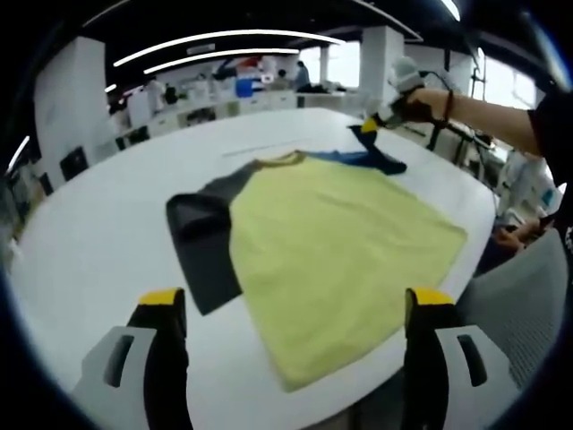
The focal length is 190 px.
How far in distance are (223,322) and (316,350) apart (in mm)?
99

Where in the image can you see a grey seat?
[529,295]

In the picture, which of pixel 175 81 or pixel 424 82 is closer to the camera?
pixel 424 82

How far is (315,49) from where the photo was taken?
4371 millimetres

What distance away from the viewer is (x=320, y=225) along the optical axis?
27.9cm

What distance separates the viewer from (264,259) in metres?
0.233

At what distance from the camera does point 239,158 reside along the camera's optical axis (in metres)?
0.486

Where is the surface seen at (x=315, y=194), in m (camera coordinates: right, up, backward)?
(0.039, 0.030, -0.339)

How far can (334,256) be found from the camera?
233 millimetres

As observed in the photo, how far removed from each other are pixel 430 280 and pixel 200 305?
0.284m

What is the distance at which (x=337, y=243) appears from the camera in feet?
0.824

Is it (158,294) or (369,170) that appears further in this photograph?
(369,170)

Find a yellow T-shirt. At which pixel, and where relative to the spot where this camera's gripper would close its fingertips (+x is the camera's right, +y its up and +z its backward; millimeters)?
[330,246], offset (51, 4, -123)

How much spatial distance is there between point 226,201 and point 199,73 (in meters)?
6.442

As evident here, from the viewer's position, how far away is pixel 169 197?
349mm

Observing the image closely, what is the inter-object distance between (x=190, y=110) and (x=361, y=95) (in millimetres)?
2273

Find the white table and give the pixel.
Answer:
(98, 232)

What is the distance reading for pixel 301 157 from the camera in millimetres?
461

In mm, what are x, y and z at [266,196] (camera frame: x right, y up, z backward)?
(-49, 27, -335)

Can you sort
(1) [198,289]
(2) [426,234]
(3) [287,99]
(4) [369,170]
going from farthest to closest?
(3) [287,99]
(4) [369,170]
(2) [426,234]
(1) [198,289]
